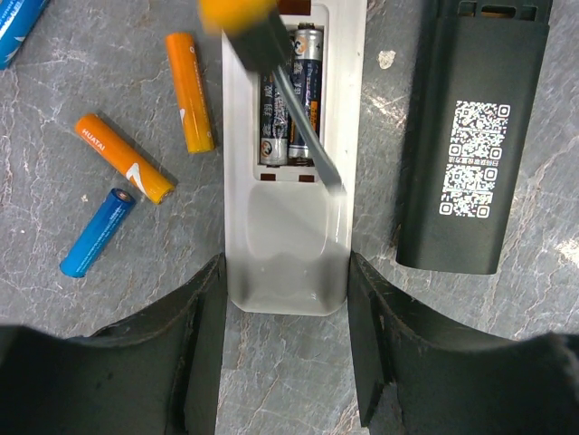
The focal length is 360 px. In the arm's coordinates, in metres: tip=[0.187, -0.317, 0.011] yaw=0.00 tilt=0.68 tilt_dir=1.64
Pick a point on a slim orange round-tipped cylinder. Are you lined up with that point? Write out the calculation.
Slim orange round-tipped cylinder: pixel (179, 44)
Going straight down, the gripper lands at: (289, 264)
Offset right in the picture: about -0.039 m
Offset up in the picture: about 0.085 m
Picture right, in the arm's axes = (cos(yaw), sin(yaw)) = (cos(0.00), sin(0.00)) = (1.000, 0.000)
Picture up, in the arm's axes = (-sin(yaw), cos(yaw)) = (0.000, 1.000)
Move = offset right * picture right + offset up * picture up = -0.039 * (1.000, 0.000) + 0.085 * (0.000, 1.000) = (-0.039, 0.085) m
New position = tip + move = (0.187, -0.317) + (-0.039, 0.085) = (0.148, -0.232) m
Length of the move = sqrt((-0.039)^2 + 0.085^2) = 0.094 m
Lined up (within 0.02 m)? 0.094 >= 0.02, so no
